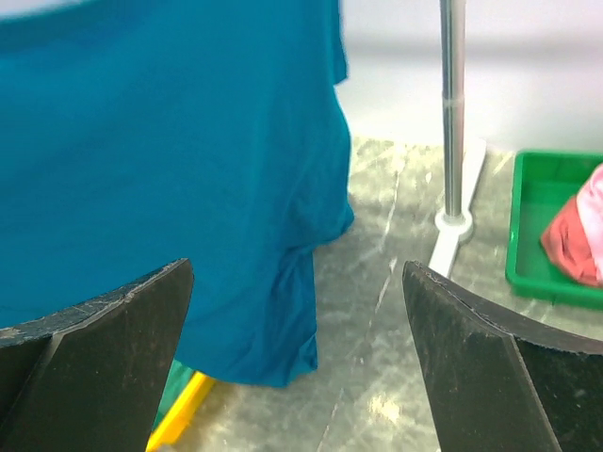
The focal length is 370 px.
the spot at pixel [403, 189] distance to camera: 0.69 metres
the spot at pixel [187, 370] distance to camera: 0.52 metres
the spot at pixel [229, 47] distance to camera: 0.27 metres
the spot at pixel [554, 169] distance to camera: 0.59 metres
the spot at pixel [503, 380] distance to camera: 0.07 metres
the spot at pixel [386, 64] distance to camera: 0.68 metres
